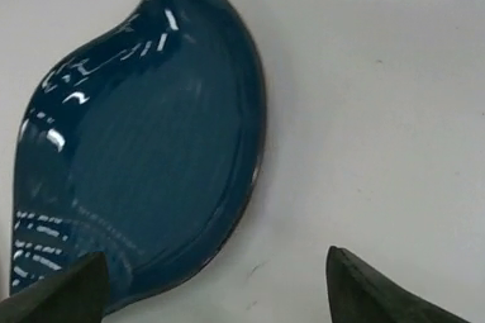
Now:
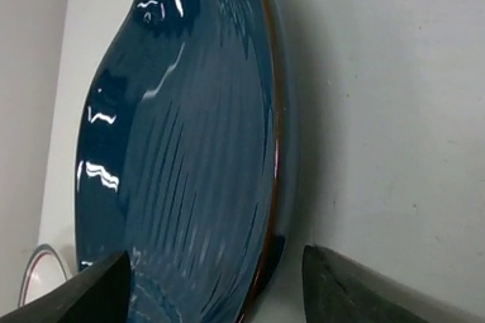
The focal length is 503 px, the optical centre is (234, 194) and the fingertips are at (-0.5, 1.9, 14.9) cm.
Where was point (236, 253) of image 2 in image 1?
[198, 220]
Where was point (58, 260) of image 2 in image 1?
out of view
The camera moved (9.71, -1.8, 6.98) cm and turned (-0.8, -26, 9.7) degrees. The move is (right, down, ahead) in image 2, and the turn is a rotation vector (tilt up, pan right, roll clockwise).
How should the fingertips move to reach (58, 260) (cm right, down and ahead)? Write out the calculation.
In image 1: out of view, so can't triangulate
Depth ≈ 35.7 cm
Right of the camera = (x − centre x) × depth ÷ focal length = (58 − 234) × 35.7 ÷ 503 = -12.5 cm
Down from the camera = (y − centre y) × depth ÷ focal length = (260 − 194) × 35.7 ÷ 503 = 4.7 cm
Offset = (right, down, depth) − fingertips = (-12.5, 4.7, 35.7) − (-0.5, 1.9, 14.9) = (-12.0, 2.8, 20.8) cm
Would closing now pinch that exact spot? no
